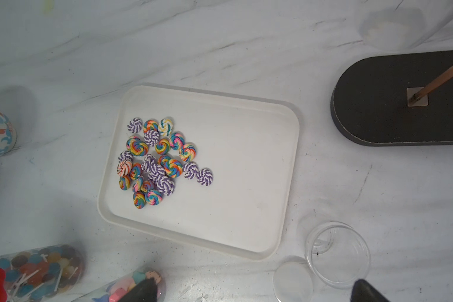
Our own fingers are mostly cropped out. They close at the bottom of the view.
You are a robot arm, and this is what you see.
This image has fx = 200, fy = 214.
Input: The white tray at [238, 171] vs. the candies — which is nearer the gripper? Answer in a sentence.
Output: Of the white tray and the candies, the one closer to the gripper's fingertips is the white tray.
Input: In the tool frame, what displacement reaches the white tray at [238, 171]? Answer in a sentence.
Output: In the end effector's own frame, reaching the white tray at [238, 171] takes a move of 2.5 cm to the left, 4.4 cm down and 21.9 cm forward.
